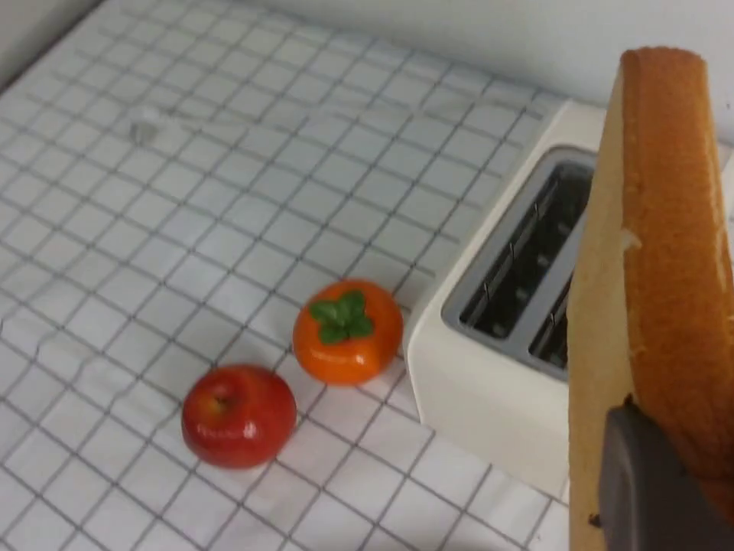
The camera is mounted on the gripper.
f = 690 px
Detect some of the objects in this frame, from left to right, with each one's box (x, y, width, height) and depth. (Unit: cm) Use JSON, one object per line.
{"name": "red apple", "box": [182, 364, 115, 104], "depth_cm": 46.6}
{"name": "orange persimmon", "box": [293, 279, 111, 107], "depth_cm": 49.3}

